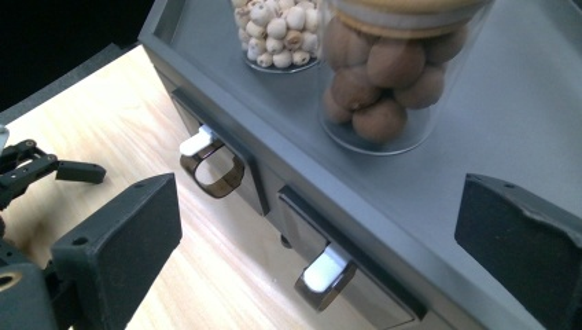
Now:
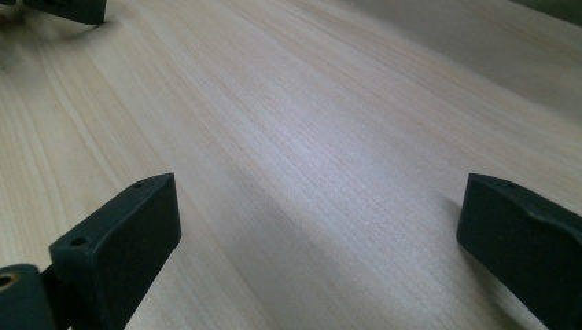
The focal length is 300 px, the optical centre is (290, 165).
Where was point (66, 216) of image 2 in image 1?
out of view
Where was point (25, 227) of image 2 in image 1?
out of view
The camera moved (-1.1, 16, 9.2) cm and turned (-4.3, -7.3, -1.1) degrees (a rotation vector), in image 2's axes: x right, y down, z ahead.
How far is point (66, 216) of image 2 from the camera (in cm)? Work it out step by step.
In image 1: out of view, so can't triangulate
Estimated depth: about 12.9 cm
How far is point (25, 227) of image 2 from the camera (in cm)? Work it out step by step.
In image 1: out of view, so can't triangulate
Estimated depth: about 12.9 cm
